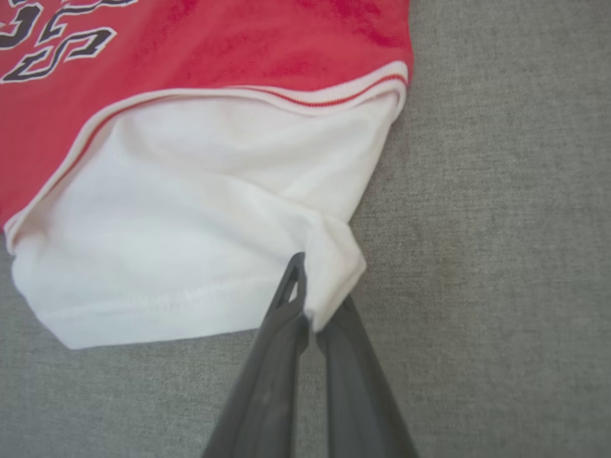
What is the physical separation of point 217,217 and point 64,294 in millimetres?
61

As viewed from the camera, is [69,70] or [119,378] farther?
[69,70]

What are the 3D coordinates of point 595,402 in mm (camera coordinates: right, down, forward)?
(83, 50, 81)

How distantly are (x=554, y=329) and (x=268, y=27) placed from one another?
5.71 inches

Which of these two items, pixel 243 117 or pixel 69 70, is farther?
pixel 69 70

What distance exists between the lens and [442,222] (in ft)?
0.323

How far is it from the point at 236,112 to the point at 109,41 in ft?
0.302

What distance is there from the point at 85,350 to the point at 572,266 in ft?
0.557

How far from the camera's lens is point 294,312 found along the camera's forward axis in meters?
0.077

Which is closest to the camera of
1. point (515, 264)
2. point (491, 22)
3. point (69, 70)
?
point (515, 264)

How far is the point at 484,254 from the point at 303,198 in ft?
0.194

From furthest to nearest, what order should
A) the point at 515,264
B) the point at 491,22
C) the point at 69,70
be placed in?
the point at 69,70 > the point at 491,22 > the point at 515,264

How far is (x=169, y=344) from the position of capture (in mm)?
112

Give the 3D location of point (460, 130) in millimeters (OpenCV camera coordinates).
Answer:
(53, -34, 104)

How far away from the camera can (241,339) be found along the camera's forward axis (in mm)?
107

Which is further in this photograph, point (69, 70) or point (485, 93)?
point (69, 70)

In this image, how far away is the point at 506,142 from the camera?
0.099 meters

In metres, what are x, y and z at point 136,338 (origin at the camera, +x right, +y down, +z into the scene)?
(-0.060, 0.039, 0.113)

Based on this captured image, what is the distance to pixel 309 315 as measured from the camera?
77 mm

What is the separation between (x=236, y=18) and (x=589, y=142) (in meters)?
0.138

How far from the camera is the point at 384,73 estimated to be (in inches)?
3.98

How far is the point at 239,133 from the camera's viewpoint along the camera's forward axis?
104mm

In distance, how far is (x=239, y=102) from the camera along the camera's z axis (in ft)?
0.352
